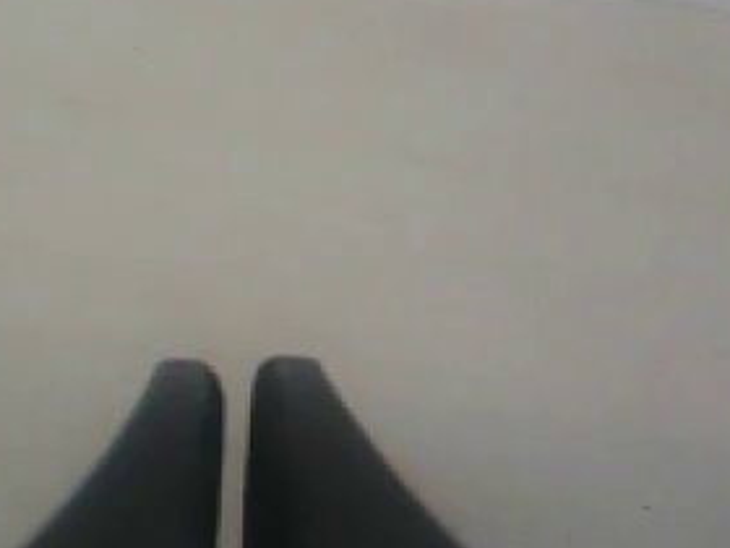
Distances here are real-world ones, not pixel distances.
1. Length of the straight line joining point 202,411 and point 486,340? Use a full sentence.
From point 202,411 to point 486,340 it is 0.341 m.
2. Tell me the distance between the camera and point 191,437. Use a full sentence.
By my estimate, point 191,437 is 0.098 m from the camera.
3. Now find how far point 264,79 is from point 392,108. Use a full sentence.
The direct distance between point 392,108 and point 264,79 works out to 0.057 m.
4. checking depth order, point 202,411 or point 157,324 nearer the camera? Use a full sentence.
For point 202,411 versus point 157,324, closer to the camera is point 202,411.
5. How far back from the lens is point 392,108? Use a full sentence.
Point 392,108 has a depth from the camera of 0.552 m.
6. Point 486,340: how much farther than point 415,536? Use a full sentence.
The range offset of point 486,340 beyond point 415,536 is 0.353 m.
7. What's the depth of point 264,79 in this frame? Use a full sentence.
The distance between the lens and point 264,79 is 0.549 m.
